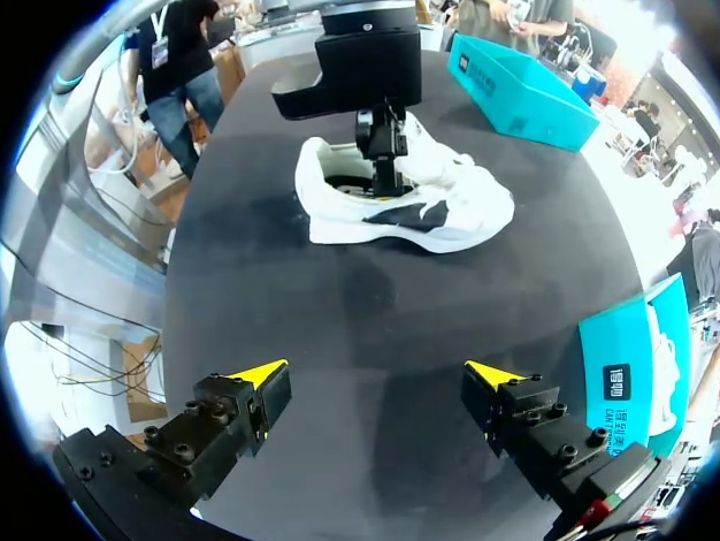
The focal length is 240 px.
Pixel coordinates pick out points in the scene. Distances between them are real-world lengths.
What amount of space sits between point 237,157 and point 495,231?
1.513ft

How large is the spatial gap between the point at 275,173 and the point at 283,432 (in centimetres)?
38.0

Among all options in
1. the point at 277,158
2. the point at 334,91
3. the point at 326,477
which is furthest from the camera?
the point at 277,158

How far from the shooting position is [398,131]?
15.4 centimetres

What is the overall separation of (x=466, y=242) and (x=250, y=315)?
0.294m

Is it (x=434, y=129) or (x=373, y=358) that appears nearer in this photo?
(x=373, y=358)

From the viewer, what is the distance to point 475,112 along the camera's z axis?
0.429 metres

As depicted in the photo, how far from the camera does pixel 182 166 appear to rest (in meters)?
0.952

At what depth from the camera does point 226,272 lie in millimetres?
305

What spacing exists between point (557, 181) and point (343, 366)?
1.753ft

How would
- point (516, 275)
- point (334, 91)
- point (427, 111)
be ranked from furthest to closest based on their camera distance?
point (427, 111) > point (516, 275) > point (334, 91)

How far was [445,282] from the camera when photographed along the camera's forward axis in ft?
0.955

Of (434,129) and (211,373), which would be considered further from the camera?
(434,129)

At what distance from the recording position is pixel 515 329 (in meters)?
0.265

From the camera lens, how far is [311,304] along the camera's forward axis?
0.941 ft

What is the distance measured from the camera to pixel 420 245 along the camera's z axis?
29.9cm

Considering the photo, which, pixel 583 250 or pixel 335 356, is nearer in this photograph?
pixel 335 356

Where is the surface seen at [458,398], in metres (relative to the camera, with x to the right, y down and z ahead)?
(0.114, 0.152, 0.240)

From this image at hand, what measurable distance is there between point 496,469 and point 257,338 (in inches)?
14.12

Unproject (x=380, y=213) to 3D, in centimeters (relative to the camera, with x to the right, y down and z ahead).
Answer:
(2.1, -6.0, 25.2)

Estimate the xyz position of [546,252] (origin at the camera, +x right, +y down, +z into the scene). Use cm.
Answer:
(29.7, -3.1, 30.2)

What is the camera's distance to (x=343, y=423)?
237 millimetres

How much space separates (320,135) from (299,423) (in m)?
0.455
